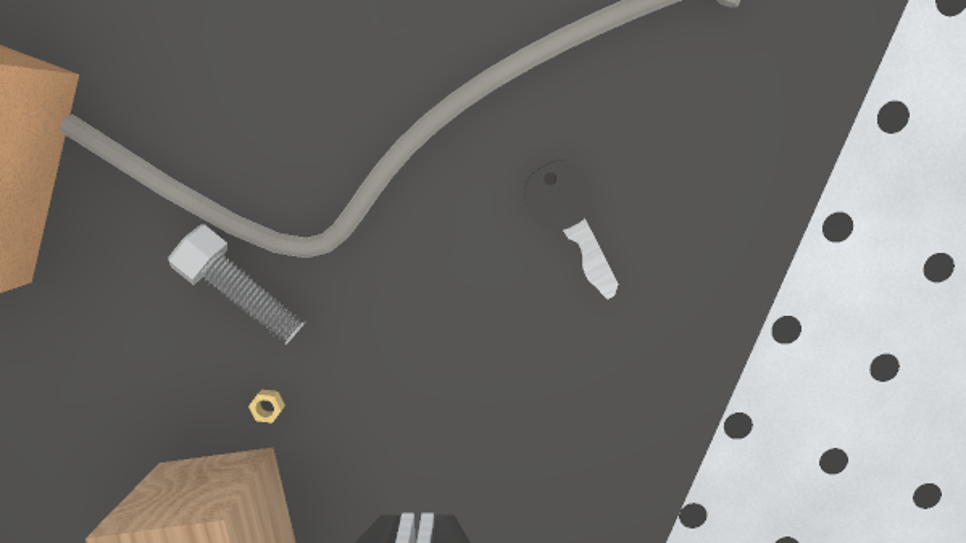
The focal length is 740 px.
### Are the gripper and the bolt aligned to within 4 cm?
nope

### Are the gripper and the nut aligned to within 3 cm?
nope

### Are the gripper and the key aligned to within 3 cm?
nope

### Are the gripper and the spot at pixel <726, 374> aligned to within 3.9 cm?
nope

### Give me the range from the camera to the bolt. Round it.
23 cm

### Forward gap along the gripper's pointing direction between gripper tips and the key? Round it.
14 cm

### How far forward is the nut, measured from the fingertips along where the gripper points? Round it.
14 cm

